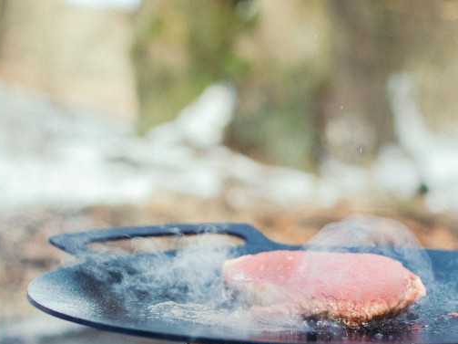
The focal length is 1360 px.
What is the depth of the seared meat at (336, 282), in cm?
77.1
